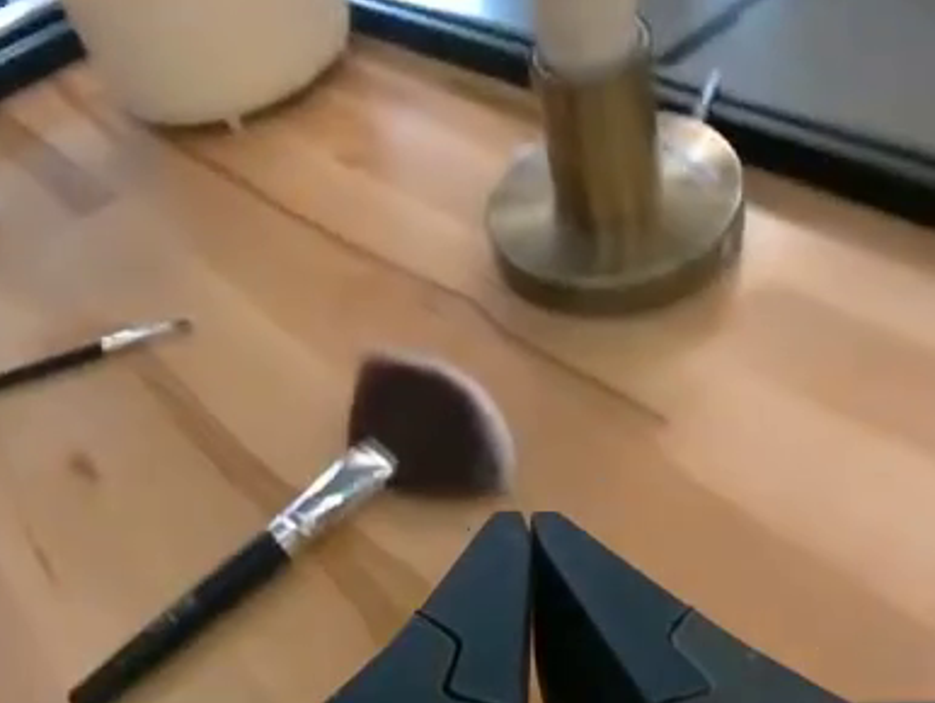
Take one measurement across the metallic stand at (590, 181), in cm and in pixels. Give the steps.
True size ≈ 9.7 cm
Edges: (487, 205), (732, 149)
Size in pixels = √((732 - 487)² + (205 - 149)²) = 251 px
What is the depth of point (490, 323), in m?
0.30
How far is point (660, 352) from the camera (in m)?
0.27
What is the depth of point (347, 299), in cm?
32.3
